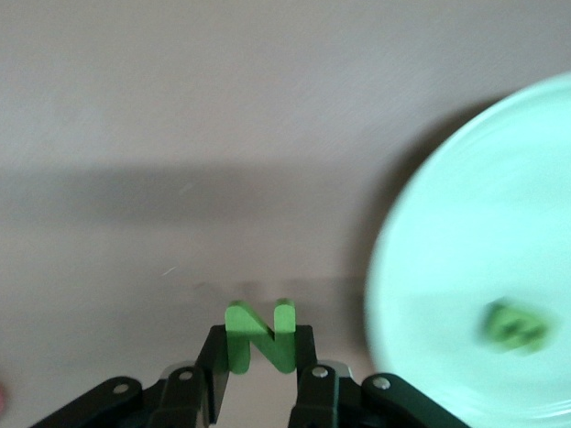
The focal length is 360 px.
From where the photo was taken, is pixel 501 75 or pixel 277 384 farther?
pixel 277 384

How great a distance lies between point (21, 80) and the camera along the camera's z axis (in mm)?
170

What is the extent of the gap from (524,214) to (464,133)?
0.065m

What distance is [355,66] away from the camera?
6.73 inches

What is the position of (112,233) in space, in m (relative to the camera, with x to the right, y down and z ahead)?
(-0.090, 0.010, 0.183)

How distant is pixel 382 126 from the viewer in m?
0.175

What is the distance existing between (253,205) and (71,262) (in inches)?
3.98

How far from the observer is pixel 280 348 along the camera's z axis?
146 mm

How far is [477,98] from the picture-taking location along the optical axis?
0.174 metres

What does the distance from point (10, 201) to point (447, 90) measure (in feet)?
0.744

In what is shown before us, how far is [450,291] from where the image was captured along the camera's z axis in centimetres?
18.6

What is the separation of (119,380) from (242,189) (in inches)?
3.94

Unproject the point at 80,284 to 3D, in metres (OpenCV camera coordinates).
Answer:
(-0.109, 0.038, 0.187)

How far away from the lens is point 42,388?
0.197 metres

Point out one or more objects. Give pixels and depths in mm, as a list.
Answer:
- green letter [520, 326]: 186 mm

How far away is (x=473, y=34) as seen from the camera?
169mm

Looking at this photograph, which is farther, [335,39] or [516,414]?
[516,414]
